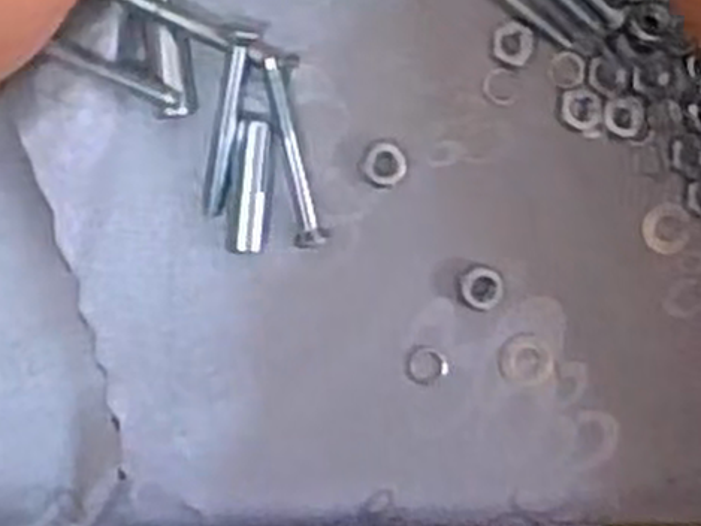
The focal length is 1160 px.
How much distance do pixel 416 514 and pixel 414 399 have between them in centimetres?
3.7

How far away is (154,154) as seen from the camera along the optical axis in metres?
0.340

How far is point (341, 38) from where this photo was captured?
0.346 meters

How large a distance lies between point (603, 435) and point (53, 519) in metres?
0.170

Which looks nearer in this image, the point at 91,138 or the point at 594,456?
the point at 91,138

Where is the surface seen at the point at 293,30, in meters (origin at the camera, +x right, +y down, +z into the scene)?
(-0.017, -0.069, 0.344)

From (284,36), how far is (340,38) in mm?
16

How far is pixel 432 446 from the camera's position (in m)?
0.362

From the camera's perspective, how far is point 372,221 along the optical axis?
1.155 feet

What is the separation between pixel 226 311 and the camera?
34.9cm

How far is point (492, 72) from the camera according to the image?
1.146ft

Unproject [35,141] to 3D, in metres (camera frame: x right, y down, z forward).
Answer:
(-0.088, -0.034, 0.331)

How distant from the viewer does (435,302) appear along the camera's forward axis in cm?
35.6

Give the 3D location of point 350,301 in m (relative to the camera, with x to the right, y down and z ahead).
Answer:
(0.000, 0.012, 0.354)

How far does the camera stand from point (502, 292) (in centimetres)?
35.7

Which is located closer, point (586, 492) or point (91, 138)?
point (91, 138)

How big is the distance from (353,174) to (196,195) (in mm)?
47

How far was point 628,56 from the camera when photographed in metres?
0.349

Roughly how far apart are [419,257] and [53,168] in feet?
0.362

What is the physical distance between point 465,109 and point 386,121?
2.5 centimetres
